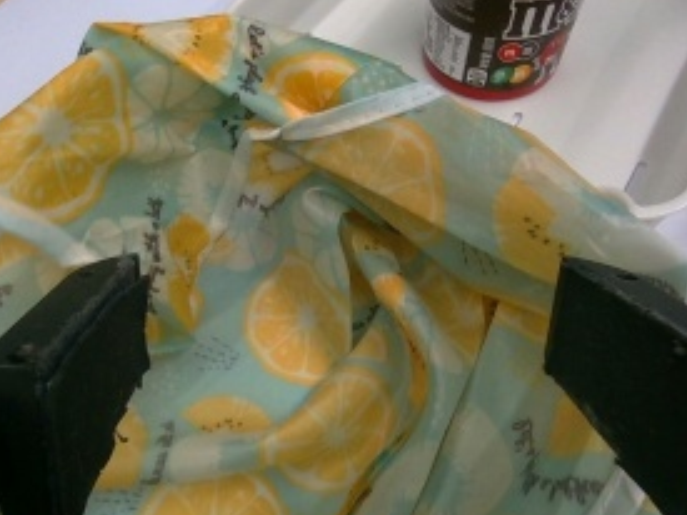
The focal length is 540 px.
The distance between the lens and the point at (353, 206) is seven inches.
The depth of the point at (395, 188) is six inches.
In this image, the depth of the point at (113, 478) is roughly seven inches.
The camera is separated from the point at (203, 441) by seven inches.
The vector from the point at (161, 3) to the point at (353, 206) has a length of nine inches.
